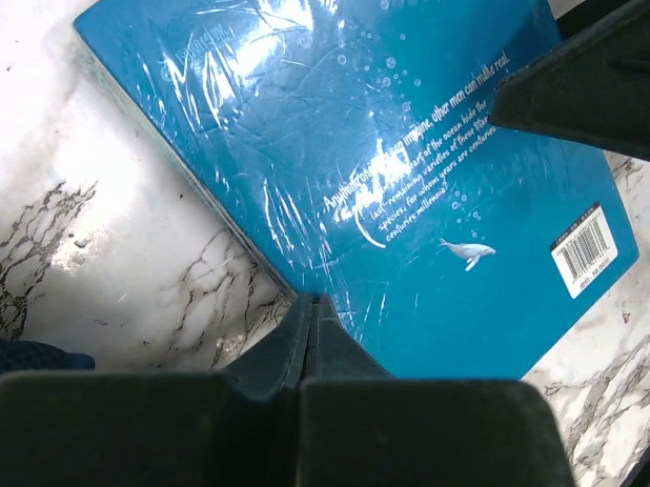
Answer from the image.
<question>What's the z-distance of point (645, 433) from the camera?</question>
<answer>11.3 inches.</answer>
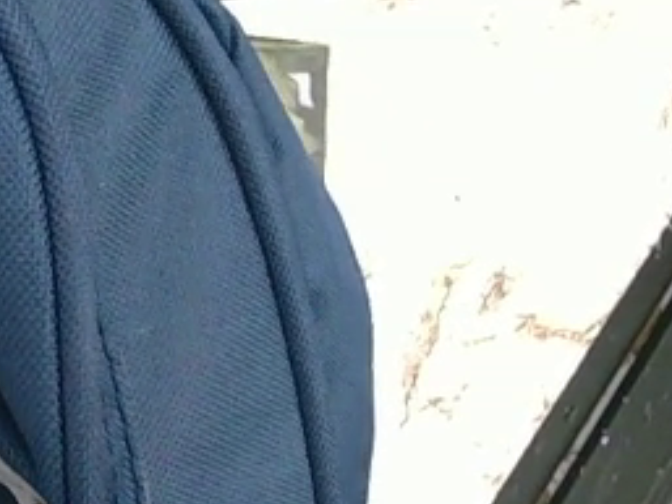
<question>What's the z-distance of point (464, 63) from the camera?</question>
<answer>20.9 inches.</answer>
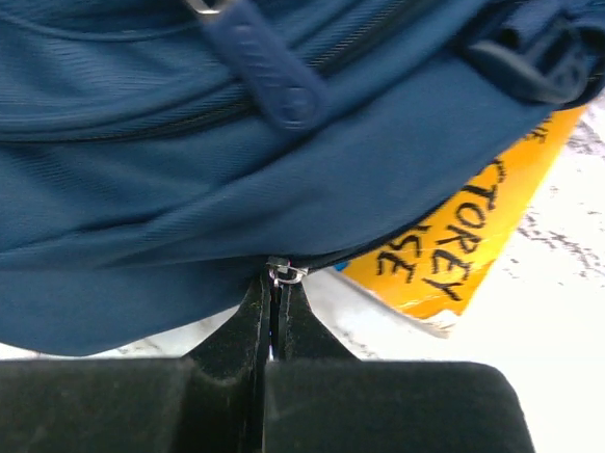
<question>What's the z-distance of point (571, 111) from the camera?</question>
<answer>7.0 inches.</answer>
